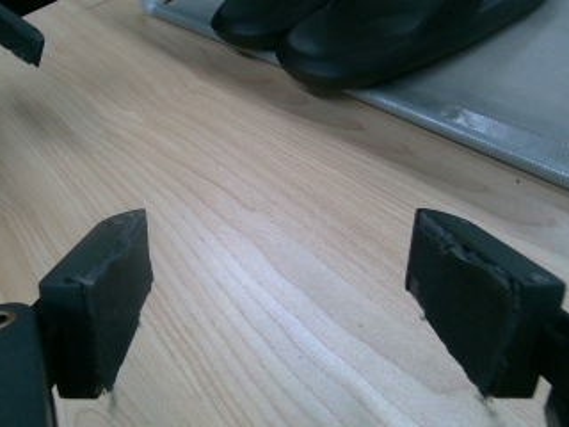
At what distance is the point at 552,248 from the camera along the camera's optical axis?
0.194 meters

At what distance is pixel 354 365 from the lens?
0.167 metres

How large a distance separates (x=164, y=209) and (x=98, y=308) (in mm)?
173

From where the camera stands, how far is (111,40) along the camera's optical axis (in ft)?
1.270

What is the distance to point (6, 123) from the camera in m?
0.313

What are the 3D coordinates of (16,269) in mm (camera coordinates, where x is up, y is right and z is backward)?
(-33, -160, -216)

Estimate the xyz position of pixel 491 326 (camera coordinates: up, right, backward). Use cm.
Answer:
(-2.1, 3.8, -7.5)

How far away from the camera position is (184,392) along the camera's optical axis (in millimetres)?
166

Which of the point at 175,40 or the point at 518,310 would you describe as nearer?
the point at 518,310

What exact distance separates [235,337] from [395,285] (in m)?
0.079

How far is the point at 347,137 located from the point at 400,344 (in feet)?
0.445

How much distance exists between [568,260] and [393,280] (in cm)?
7.8

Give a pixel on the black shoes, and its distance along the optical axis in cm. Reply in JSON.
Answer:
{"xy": [370, 31], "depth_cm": 26.6}

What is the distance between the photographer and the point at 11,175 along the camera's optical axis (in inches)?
10.62

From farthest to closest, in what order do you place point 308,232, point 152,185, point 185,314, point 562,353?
point 152,185 > point 308,232 > point 185,314 > point 562,353

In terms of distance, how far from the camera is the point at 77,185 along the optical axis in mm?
255

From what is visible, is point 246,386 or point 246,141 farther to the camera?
point 246,141

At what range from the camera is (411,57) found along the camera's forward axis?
0.842ft
